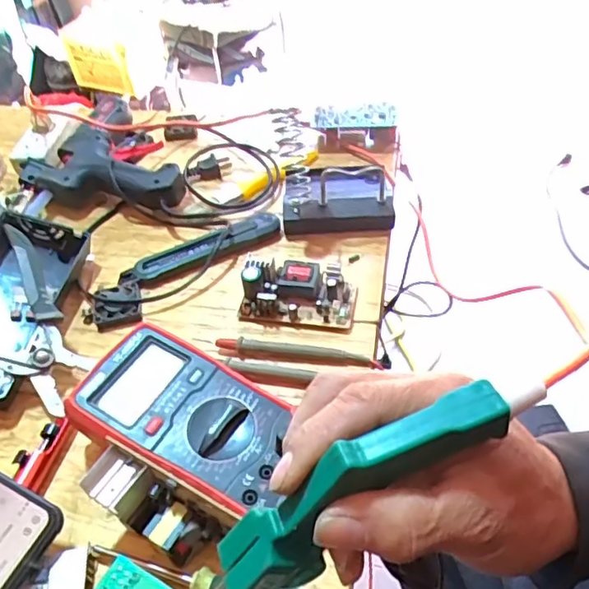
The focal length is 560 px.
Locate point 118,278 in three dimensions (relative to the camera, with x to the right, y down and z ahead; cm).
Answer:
(-16.4, -1.5, 52.7)

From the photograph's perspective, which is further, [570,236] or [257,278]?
[570,236]

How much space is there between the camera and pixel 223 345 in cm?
46.6

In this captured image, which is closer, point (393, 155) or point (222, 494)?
point (222, 494)

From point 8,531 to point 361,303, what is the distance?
1.028 feet

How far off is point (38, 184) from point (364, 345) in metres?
0.383

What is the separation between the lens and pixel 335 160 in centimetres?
63.9

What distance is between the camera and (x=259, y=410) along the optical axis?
385 mm

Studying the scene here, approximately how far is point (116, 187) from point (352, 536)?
1.504 ft

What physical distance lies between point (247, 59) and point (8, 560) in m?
1.108

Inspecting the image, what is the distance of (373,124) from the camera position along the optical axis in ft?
2.073

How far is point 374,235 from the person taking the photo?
1.807ft

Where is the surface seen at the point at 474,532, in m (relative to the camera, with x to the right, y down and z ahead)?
(0.069, 0.091, 0.216)

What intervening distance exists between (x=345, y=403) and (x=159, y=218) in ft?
1.312

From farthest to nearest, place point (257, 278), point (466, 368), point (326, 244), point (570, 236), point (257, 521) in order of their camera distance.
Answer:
point (570, 236), point (466, 368), point (326, 244), point (257, 278), point (257, 521)

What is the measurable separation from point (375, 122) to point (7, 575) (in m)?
0.532

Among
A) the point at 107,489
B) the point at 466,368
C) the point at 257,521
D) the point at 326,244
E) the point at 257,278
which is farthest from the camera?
the point at 466,368

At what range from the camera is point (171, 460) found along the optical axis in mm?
362

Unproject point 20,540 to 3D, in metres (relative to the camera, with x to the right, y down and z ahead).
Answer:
(-0.167, 0.150, 0.343)

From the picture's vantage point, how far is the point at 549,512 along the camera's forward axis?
0.235 m

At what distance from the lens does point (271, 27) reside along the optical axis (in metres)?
1.269

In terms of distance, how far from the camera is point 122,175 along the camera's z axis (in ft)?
1.858

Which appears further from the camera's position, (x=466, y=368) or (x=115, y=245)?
(x=466, y=368)
